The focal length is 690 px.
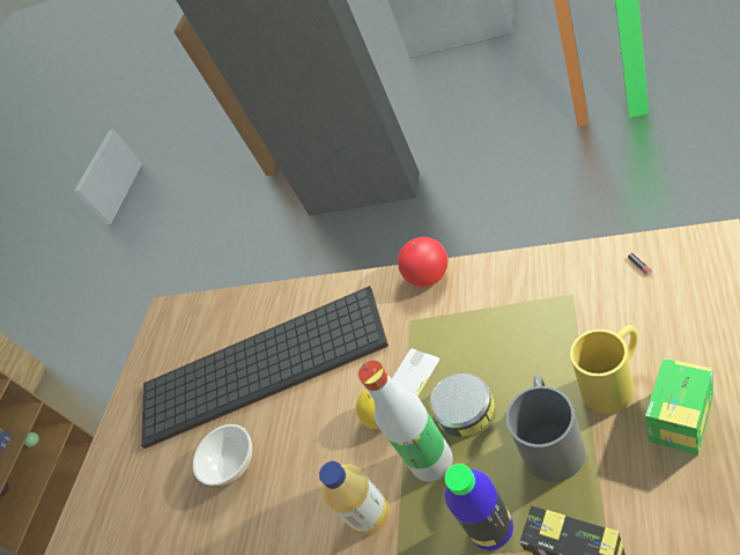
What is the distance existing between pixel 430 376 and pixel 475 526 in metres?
0.28

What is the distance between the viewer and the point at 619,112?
252.1 centimetres

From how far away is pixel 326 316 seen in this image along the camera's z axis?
3.795 ft

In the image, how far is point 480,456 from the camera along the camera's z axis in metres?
0.91

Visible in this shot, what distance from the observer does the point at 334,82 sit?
7.448 ft

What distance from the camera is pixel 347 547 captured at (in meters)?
0.90

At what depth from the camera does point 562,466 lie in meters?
0.82

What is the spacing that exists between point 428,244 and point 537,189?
144.9 cm

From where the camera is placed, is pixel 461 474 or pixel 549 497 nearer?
pixel 461 474

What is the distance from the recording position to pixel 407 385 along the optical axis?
1.02 meters

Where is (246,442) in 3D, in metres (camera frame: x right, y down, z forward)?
(-0.186, 0.250, 1.050)

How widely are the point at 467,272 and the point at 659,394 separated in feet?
1.30

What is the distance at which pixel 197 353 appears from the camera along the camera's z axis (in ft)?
4.05

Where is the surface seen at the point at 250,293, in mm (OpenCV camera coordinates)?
(-221, 29, 1285)

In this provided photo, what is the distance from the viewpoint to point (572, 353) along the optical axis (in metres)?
0.85

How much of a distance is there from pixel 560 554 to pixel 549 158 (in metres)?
2.06

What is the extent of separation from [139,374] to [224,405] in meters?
0.23

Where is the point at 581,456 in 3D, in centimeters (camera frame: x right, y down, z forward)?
(25.9, 21.9, 83.8)

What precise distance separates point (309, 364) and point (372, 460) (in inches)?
8.02
